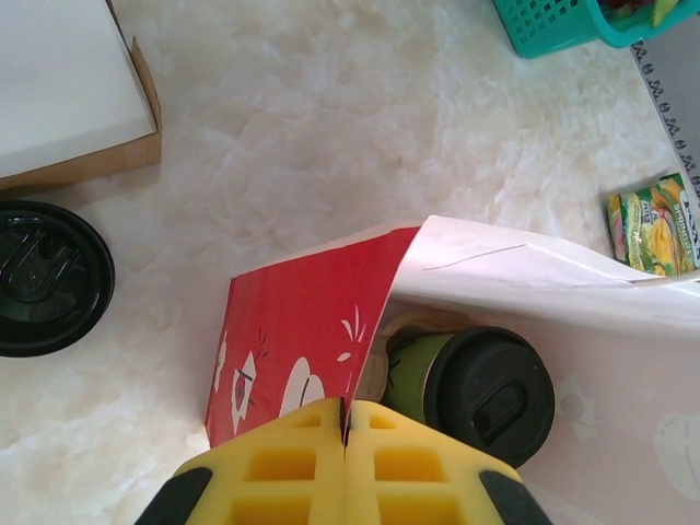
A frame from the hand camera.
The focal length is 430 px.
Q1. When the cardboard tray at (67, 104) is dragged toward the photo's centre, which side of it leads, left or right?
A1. Right

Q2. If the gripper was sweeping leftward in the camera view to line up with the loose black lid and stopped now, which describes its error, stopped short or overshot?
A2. Stopped short

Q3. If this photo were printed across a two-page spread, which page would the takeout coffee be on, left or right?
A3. Right

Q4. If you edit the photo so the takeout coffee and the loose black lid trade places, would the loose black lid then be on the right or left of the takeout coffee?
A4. Right

